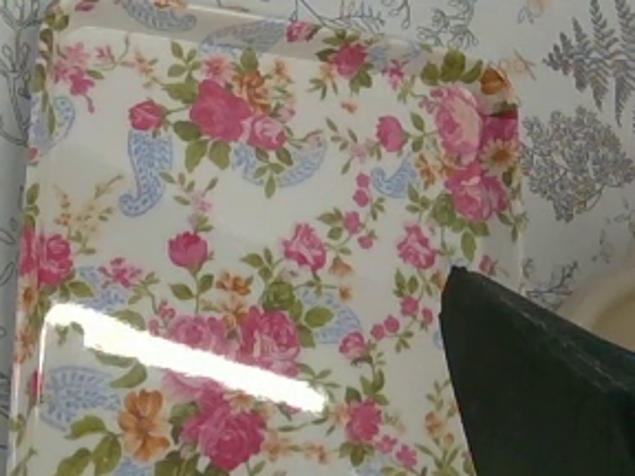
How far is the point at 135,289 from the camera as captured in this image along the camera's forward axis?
0.316 metres

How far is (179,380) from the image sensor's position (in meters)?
0.321

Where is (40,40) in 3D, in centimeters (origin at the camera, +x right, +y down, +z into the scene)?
(-10.0, -7.1, 30.0)

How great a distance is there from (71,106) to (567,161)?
9.40 inches

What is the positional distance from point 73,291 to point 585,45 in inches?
11.16

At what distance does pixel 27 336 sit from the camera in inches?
11.54

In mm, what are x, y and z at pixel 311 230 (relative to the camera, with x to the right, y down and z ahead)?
(-3, -3, 355)

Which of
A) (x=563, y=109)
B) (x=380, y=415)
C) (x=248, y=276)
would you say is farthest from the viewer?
(x=563, y=109)

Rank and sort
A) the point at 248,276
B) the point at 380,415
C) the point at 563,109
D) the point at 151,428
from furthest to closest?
the point at 563,109
the point at 380,415
the point at 248,276
the point at 151,428

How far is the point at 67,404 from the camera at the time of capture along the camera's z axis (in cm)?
30.0

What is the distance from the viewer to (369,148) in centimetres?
37.3

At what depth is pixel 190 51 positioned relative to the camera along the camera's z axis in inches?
13.31

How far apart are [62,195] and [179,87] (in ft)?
0.211

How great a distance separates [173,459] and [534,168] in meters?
0.216

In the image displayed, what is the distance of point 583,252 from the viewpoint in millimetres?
425

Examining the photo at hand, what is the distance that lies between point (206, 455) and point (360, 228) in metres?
0.111

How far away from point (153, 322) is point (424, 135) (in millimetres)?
149

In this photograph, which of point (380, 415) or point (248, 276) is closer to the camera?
point (248, 276)

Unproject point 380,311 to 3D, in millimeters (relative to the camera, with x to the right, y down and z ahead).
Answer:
(25, 30, 366)

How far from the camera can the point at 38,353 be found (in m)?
0.298

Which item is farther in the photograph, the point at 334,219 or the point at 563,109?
the point at 563,109

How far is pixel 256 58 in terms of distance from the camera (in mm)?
352
